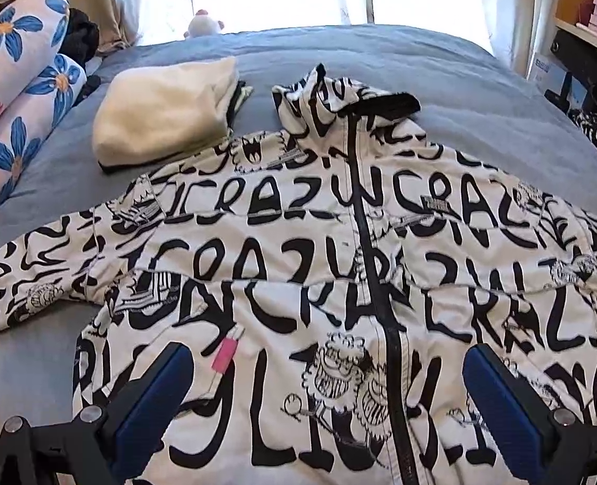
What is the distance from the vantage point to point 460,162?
0.481 m

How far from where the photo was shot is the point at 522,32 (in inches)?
36.43

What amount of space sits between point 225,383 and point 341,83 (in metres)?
0.616

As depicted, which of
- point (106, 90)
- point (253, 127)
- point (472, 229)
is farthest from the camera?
point (106, 90)

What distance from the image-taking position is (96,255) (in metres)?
0.397

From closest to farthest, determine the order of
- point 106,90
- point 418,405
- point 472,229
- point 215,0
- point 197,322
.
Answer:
point 418,405, point 197,322, point 472,229, point 106,90, point 215,0

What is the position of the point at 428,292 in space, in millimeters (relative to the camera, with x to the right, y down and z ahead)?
(143, 55, 331)

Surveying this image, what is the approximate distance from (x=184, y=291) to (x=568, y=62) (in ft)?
4.792

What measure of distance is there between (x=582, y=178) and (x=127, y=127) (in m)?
0.902

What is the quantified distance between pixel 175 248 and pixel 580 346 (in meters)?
0.495

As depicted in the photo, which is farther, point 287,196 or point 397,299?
point 287,196

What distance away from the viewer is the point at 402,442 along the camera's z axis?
0.708 ft

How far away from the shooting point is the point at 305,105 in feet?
1.623

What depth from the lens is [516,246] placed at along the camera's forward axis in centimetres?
36.2

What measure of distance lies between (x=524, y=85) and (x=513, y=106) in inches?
9.56

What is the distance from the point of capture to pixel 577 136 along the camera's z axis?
56.7 centimetres

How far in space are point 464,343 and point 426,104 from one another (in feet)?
1.836

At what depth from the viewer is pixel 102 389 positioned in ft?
0.786

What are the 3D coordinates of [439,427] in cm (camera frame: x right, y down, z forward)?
(11.5, 15.5, 21.9)

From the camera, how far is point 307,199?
43.7 cm

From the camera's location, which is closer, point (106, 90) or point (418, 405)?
point (418, 405)

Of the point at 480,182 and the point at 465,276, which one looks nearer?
the point at 465,276

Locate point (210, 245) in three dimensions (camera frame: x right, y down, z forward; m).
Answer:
(-0.109, 0.003, 0.390)
